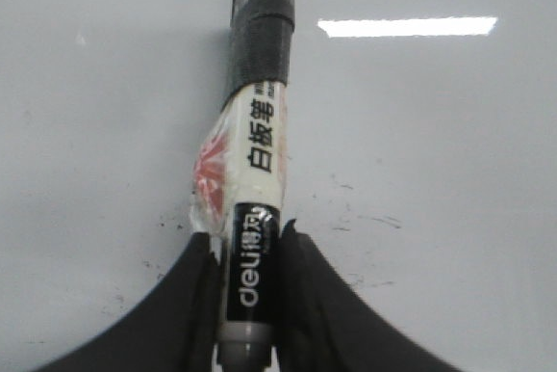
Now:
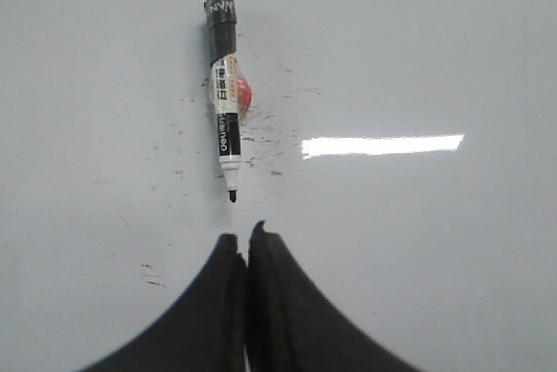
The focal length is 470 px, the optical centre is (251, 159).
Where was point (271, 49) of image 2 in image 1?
[319, 148]
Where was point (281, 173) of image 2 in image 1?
hidden
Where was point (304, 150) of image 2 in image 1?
hidden
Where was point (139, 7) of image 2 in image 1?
[81, 64]
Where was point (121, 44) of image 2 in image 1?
[55, 131]
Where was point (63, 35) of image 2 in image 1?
out of view
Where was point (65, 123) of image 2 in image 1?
out of view
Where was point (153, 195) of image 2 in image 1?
hidden
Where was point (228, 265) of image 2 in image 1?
on the gripper
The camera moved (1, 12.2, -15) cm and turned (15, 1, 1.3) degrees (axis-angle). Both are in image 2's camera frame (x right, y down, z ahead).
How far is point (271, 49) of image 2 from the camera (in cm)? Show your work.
Match in image 1: (319, 148)
Lens distortion: small
Corrected for the turn = (319, 148) rotated by (-15, -1, -1.3) degrees = (314, 272)
Parallax in y = 272 - 49 = 223 px
Pixels from centre = 272 - 159 = 113 px
Depth = (focal length * move down - pixels from centre * move ahead) / parallax = (470 * 12.2 - 113 * (-15)) / 223 = (5734 - (-1695)) / 223 = 7429 / 223 = 33.3 cm
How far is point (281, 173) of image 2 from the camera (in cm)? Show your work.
Match in image 1: hidden, so can't triangulate
Depth by eye ~ 33.0 cm
